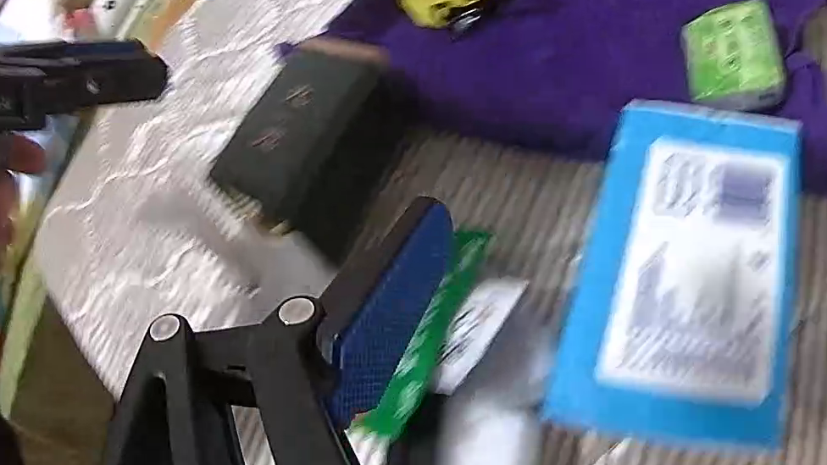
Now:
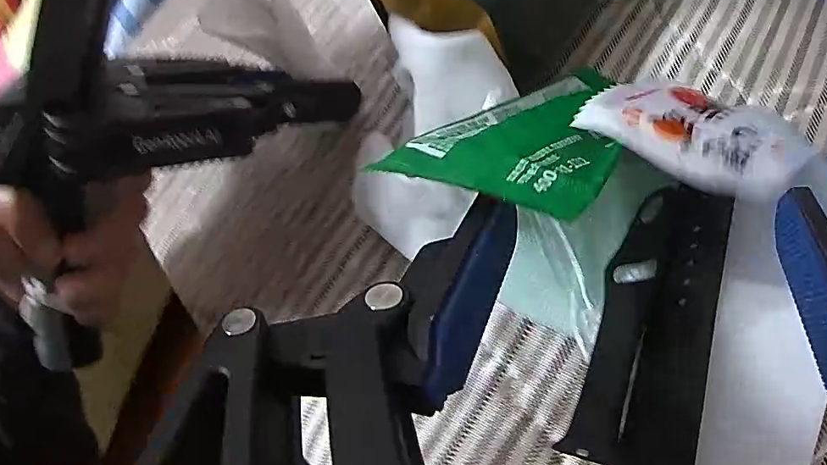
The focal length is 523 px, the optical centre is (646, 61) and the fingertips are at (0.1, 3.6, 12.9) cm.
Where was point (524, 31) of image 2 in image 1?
[321, 225]
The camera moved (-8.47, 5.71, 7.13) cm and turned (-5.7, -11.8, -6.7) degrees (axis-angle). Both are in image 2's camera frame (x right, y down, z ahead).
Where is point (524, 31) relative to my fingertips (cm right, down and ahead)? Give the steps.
Match in image 1: (321, 225)
Lens distortion: too large to triangulate
Estimated depth ≈ 19.7 cm
Right of the camera = (x - centre x) * depth / focal length = (524 - 646) * 19.7 / 523 = -4.6 cm
Down from the camera = (y - centre y) * depth / focal length = (31 - 61) * 19.7 / 523 = -1.1 cm
From the fingertips = (right, down, depth) - fingertips = (-4.6, -1.1, 19.7) - (0.1, 3.6, 12.9) = (-4.7, -4.7, 6.8) cm
Is that point where the fingertips would close? no
